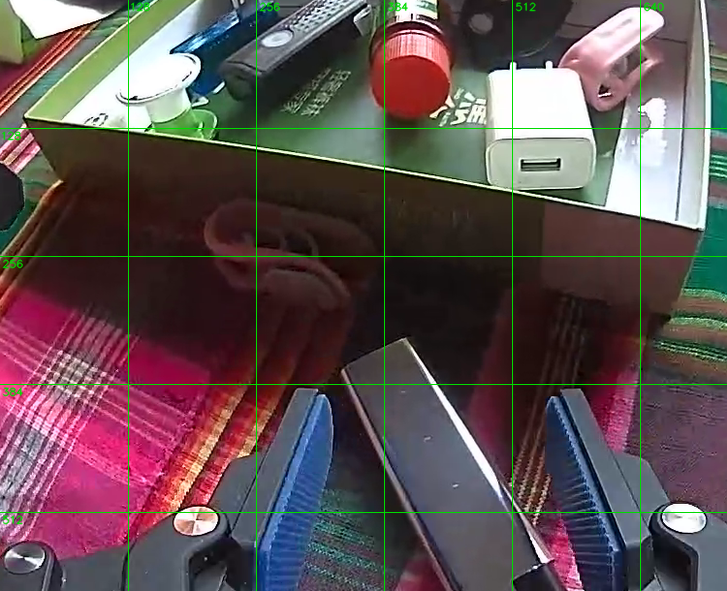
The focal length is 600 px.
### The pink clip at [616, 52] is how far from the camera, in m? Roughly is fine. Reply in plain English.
Somewhere near 0.18 meters.

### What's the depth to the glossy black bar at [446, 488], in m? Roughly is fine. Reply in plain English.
Close to 0.12 meters.

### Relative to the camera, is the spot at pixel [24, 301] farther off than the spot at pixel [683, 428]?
Yes

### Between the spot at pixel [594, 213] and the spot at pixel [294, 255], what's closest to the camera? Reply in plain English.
Looks like the spot at pixel [594, 213].

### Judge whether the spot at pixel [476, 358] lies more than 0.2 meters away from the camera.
No

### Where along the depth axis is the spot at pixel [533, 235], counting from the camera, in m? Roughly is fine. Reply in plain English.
The spot at pixel [533, 235] sits about 0.14 meters away.

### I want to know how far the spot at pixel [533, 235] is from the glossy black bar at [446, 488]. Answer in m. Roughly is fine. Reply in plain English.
roughly 0.06 meters

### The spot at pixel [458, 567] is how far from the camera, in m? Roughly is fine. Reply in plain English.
Close to 0.11 meters.

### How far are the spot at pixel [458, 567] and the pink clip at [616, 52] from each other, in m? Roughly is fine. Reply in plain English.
Around 0.17 meters, point to point.

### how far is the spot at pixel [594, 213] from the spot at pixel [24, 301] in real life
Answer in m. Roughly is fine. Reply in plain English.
My estimate is 0.19 meters.

